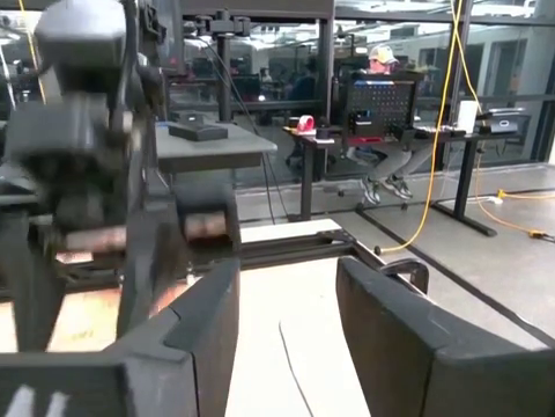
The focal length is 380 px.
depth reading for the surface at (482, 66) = 4.11 meters
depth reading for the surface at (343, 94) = 2.25 meters
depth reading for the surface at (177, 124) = 1.19 meters
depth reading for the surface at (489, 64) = 4.14 meters
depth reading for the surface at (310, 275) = 0.65 meters
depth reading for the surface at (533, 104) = 4.54 meters
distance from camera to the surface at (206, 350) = 0.06 meters
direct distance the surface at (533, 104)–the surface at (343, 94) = 3.52 meters
